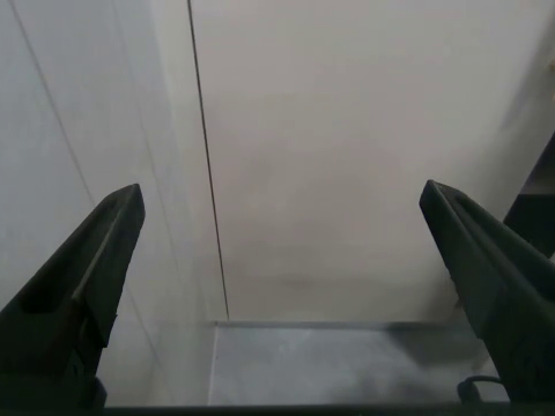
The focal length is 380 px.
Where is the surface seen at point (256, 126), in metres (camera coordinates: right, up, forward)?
(-0.026, 0.098, 0.457)

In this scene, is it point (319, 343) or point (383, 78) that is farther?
point (319, 343)

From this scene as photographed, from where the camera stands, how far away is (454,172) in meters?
0.507

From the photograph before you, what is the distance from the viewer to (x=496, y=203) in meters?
0.547

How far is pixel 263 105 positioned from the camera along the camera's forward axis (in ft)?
1.441

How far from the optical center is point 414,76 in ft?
1.379

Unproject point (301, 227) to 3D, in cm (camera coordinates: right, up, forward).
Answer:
(3.4, -2.9, 56.8)

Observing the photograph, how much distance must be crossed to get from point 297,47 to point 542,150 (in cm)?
33.6

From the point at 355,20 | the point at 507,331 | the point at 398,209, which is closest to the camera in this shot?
the point at 507,331

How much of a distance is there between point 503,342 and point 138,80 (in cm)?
33.8

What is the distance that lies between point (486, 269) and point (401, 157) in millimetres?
416

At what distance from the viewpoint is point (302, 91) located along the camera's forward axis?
430 mm

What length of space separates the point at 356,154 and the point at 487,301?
0.402 m

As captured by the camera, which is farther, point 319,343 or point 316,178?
point 319,343

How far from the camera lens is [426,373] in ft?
2.320

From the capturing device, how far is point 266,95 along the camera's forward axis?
43.1 cm

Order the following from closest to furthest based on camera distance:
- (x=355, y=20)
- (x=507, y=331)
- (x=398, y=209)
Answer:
(x=507, y=331) → (x=355, y=20) → (x=398, y=209)

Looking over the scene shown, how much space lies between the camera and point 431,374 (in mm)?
708

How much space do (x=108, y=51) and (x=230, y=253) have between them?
15.11 inches

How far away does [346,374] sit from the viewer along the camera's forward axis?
0.695 m

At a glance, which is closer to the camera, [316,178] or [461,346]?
[316,178]

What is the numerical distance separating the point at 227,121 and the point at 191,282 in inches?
10.05

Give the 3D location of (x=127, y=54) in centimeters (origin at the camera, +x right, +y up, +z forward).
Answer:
(-12.6, 12.9, 31.2)
